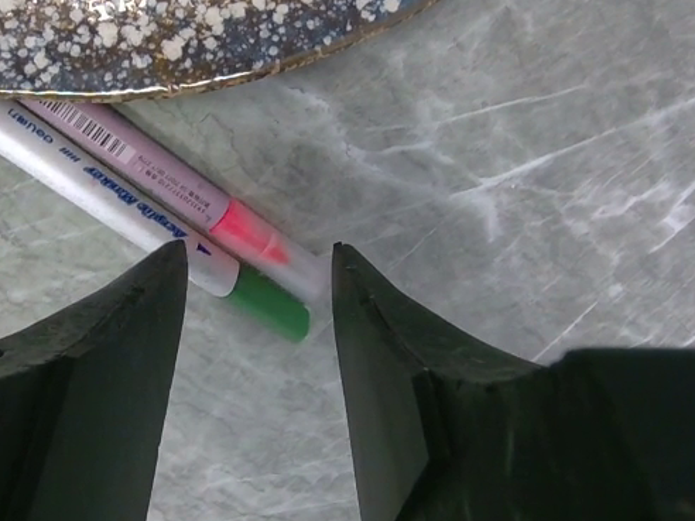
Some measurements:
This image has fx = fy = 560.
Q: What is the depth value of the green cap at column 257, row 295?
A. 353 mm
B. 167 mm
C. 1573 mm
D. 745 mm
A: B
Q: Does the width of the green cap at column 257, row 295 exceed 26 mm?
A. No
B. Yes
A: A
Q: Tell me how far it is between the green cap at column 257, row 295 and the pink pen at column 93, row 126.
A. 120 mm
B. 69 mm
C. 210 mm
A: B
